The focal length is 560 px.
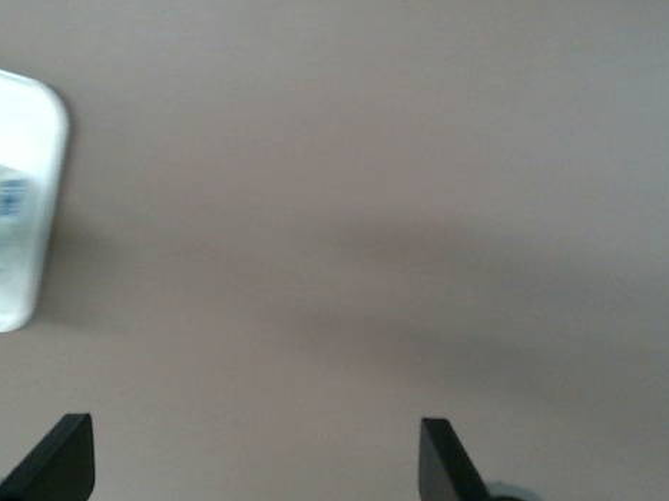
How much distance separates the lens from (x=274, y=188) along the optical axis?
0.440 metres

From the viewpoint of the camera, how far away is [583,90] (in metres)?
0.420

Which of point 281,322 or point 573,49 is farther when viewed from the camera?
point 281,322

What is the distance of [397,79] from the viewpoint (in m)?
0.418

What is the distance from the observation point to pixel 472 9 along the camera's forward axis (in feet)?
1.328

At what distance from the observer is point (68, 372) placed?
1.587 ft

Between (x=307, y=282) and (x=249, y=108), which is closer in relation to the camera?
(x=249, y=108)

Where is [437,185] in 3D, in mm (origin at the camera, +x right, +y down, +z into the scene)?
(80, -51, 439)

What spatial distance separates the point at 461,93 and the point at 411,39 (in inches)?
2.19

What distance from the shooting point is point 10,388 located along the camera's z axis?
0.488 metres

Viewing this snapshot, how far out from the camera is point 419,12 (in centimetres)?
40.5

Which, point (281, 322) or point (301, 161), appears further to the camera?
point (281, 322)

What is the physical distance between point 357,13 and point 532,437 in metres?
0.383

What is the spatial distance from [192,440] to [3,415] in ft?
0.583

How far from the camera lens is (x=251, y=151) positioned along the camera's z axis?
432 millimetres

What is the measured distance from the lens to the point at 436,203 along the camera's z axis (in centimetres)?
44.3

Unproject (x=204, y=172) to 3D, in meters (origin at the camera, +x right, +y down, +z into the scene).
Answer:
(-0.104, -0.063, 0.436)

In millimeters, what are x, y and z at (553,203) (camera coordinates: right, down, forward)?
(171, -37, 443)

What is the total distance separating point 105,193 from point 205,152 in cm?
9.1

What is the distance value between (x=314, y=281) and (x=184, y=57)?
8.06 inches

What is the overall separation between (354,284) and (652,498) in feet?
1.084
